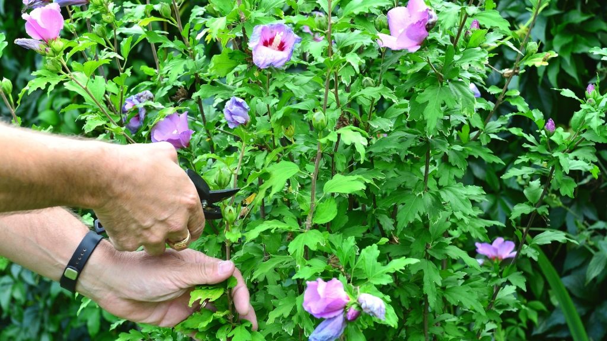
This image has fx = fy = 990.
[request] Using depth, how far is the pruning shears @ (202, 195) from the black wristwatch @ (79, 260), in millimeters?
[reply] 202
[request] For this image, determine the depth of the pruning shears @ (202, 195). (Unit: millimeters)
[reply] 1015
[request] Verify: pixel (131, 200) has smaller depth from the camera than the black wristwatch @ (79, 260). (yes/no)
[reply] Yes.
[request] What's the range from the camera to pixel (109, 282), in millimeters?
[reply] 1122
